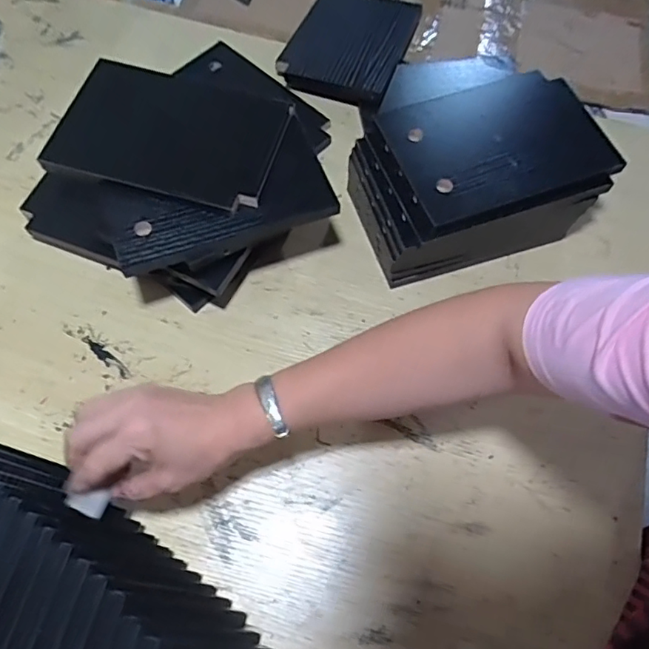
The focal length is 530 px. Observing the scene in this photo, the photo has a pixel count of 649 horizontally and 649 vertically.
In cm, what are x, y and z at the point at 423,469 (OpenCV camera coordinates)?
(9.2, 13.4, 48.2)

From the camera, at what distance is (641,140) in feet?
2.149

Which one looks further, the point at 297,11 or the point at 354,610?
the point at 297,11

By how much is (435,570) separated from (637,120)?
1.956ft

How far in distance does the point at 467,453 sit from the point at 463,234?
0.204m

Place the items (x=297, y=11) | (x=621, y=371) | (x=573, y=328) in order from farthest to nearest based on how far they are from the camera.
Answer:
(x=297, y=11)
(x=573, y=328)
(x=621, y=371)

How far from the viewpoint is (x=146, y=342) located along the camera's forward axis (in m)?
0.527

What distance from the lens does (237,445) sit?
1.267ft

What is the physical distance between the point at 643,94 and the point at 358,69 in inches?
14.85

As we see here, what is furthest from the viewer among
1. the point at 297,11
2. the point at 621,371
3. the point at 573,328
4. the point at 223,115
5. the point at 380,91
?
the point at 297,11

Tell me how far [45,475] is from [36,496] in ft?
0.104

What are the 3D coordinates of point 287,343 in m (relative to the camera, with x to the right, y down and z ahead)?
(-0.037, 0.019, 0.535)

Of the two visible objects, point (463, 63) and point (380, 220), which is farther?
point (463, 63)

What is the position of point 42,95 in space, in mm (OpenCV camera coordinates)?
(-332, -267, 653)

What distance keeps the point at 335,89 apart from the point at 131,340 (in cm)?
37.7

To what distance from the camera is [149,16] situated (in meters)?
0.713

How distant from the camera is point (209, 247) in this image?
492 mm

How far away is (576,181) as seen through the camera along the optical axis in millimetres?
508

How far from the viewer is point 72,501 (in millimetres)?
378

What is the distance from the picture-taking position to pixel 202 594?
0.382 metres

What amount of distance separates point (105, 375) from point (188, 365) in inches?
3.10

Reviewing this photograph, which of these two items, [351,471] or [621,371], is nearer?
[621,371]

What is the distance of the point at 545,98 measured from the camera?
1.795 feet
